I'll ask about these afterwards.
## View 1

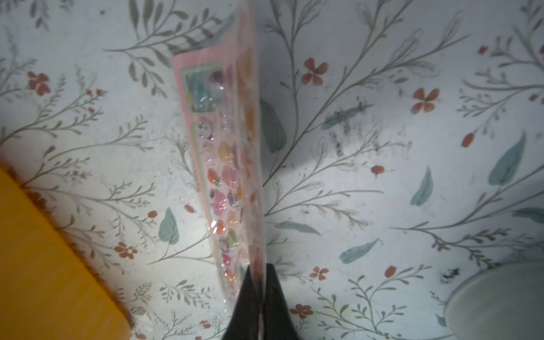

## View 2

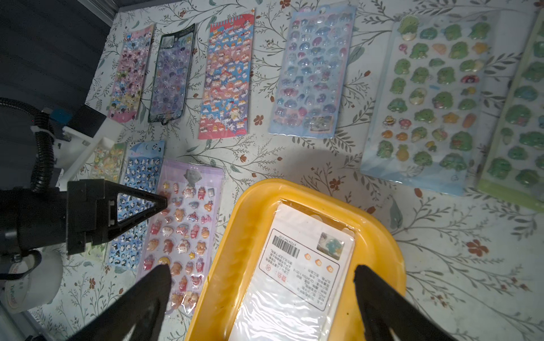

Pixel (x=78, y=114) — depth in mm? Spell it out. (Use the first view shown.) one hundred twenty-four millimetres
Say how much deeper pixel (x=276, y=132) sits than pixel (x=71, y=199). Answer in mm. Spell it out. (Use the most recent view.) ninety-one millimetres
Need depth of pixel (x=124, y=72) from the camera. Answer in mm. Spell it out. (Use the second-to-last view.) one hundred thirteen millimetres
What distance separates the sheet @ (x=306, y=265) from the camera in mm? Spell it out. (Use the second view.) two hundred twenty-four millimetres
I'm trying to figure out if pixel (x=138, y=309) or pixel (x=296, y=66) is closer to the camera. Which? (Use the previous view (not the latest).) pixel (x=296, y=66)
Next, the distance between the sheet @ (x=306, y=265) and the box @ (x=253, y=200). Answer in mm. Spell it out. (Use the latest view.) ninety-five millimetres
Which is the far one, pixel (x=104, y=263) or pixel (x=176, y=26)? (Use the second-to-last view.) pixel (x=104, y=263)
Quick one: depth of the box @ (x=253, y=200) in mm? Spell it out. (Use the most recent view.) two hundred twenty-two millimetres
